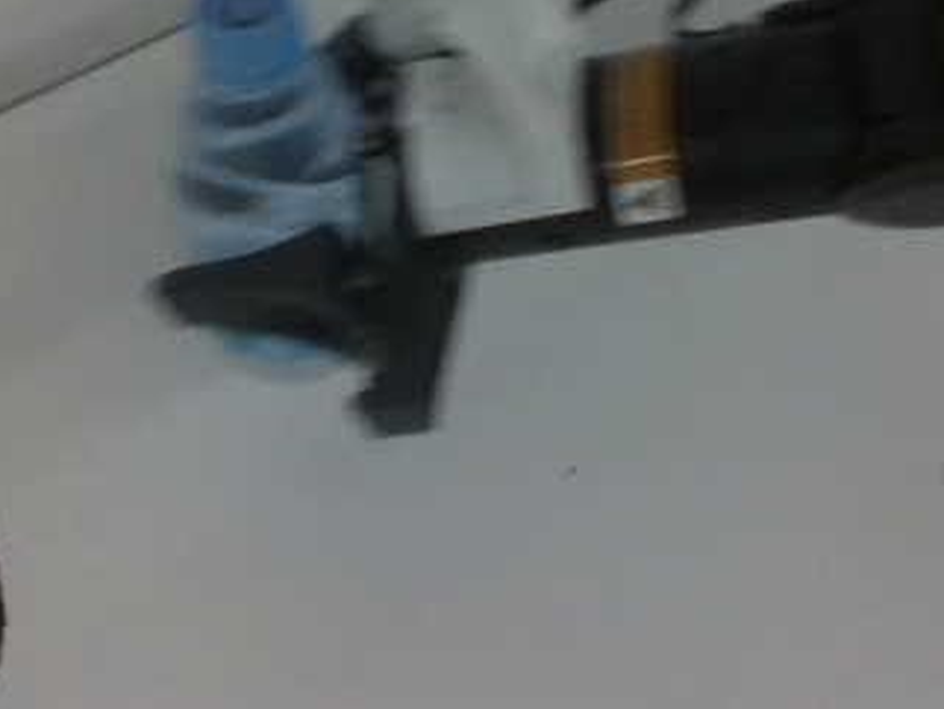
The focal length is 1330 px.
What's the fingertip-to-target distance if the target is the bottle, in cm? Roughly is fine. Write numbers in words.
twenty-nine centimetres
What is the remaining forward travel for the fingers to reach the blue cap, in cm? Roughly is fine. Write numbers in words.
twenty-nine centimetres
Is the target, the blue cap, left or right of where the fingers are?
left
